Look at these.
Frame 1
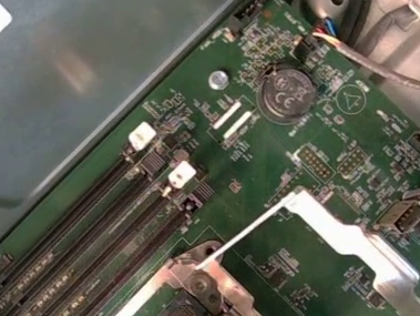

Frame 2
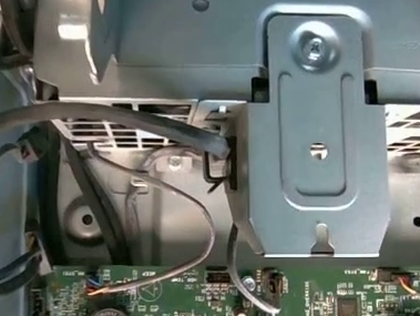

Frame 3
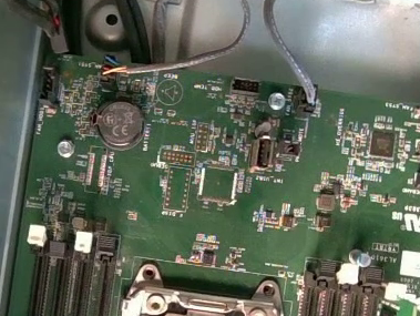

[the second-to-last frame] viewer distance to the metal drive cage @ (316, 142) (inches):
6
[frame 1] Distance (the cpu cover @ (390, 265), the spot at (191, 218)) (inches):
3
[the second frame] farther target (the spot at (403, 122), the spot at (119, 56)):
spot at (403, 122)
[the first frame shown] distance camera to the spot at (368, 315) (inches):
7
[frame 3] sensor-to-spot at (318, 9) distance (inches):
9
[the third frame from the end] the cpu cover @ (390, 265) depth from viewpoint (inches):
5
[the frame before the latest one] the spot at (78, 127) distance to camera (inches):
7
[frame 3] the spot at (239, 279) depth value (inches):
8
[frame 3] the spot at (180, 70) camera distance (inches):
8
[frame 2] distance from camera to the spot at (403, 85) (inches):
6
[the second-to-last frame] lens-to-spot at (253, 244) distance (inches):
6
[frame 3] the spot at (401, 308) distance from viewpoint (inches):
7
